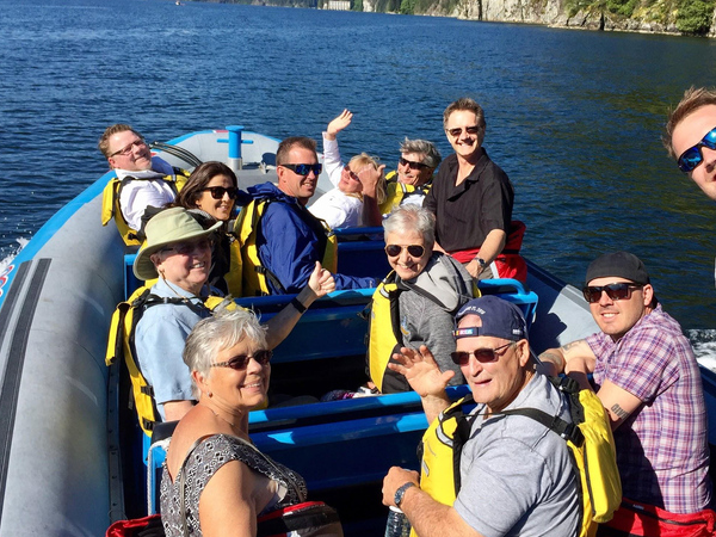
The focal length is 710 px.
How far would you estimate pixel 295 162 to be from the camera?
13.9 feet

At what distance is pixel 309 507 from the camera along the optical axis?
242 centimetres

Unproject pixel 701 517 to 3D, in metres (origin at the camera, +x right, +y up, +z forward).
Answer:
(1.35, -0.98, 2.77)

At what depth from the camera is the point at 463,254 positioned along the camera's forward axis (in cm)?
482

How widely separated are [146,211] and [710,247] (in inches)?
417

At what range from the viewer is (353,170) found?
5610 millimetres

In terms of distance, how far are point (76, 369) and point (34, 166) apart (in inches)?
519

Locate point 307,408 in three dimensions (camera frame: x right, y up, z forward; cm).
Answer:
(-23, -65, 332)

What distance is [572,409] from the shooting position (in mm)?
2372

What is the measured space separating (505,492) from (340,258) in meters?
3.44

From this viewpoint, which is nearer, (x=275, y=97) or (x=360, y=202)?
(x=360, y=202)

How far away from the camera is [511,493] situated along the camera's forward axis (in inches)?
84.4

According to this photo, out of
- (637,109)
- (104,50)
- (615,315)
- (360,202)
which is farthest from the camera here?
(104,50)

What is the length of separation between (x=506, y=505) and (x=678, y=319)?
802cm

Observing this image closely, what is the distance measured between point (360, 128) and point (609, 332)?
19251mm

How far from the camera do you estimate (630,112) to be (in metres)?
24.7

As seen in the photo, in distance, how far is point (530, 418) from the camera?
222cm

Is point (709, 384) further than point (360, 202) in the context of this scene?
No

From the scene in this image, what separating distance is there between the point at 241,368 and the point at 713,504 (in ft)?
7.09

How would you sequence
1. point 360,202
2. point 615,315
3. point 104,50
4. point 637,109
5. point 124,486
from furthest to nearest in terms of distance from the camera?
point 104,50
point 637,109
point 360,202
point 124,486
point 615,315

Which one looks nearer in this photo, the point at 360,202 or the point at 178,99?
the point at 360,202

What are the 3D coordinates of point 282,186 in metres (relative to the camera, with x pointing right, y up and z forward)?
(-0.46, 0.50, 4.36)

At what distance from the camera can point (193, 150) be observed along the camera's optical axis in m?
9.48
